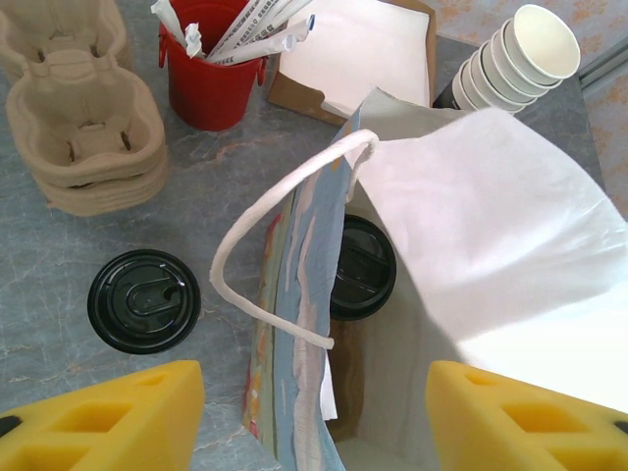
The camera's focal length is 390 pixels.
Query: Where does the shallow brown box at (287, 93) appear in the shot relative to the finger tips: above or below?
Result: Above.
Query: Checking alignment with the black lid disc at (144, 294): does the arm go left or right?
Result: Left.
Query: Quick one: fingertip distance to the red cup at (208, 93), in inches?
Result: 14.3 inches.
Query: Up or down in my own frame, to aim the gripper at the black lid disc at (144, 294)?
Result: Down.
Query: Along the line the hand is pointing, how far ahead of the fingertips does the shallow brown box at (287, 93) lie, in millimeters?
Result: 428 millimeters.
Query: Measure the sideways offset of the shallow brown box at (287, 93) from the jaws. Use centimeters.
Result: Left: 3.5 centimeters.
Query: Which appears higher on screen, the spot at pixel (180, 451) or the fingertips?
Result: The fingertips.
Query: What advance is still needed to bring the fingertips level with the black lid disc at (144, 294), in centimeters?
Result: 21.4 centimeters.
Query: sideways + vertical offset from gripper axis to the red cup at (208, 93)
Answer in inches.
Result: Left: 4.3 inches, then up: 1.3 inches.
